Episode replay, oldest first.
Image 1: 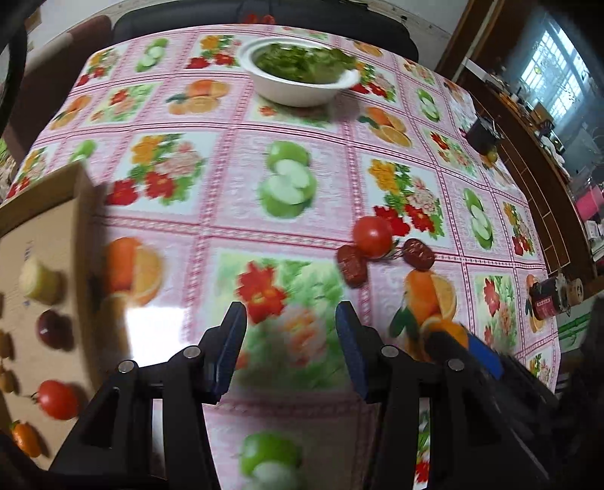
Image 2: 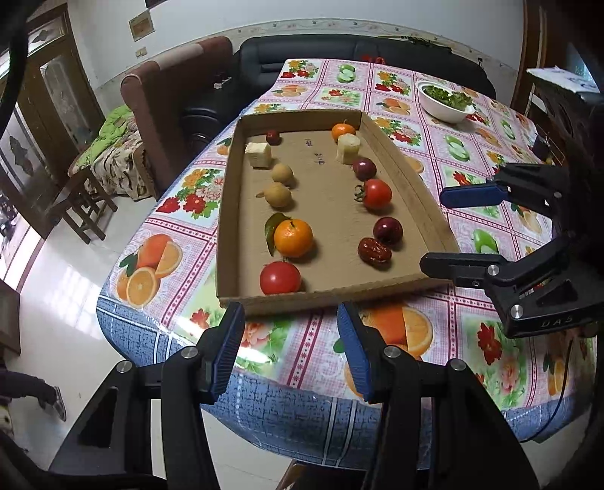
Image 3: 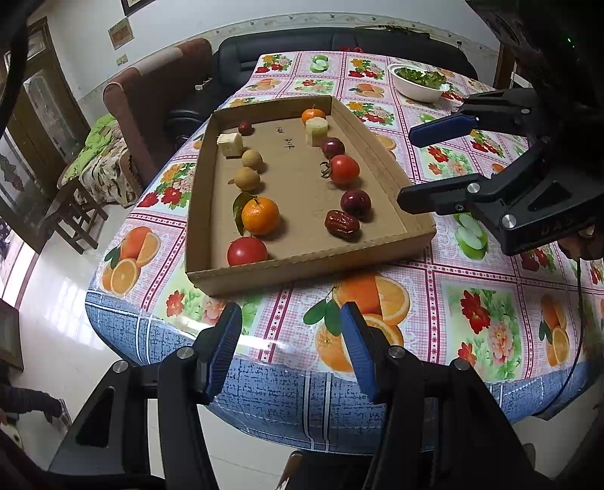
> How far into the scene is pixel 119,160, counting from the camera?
117.9cm, roughly.
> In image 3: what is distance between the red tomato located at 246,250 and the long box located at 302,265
Approximately 4.5cm.
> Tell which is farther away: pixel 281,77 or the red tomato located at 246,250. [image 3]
Pixel 281,77 is the more distant one.
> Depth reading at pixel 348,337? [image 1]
It's 9.1cm away.
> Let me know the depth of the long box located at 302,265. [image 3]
About 16.2cm from the camera.
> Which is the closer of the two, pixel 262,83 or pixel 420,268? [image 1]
Should be pixel 420,268.
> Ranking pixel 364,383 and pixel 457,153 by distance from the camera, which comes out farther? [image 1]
It would be pixel 457,153.
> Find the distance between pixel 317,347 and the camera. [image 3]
Looks like 15.4cm.
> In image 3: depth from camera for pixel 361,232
Roughly 21.0cm from the viewpoint.
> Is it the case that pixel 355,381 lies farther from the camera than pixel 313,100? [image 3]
no
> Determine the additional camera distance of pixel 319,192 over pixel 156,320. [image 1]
Roughly 6.2cm.
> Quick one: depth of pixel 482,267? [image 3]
I'd say 17.7cm.
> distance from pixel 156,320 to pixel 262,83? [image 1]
My estimate is 24.2cm.
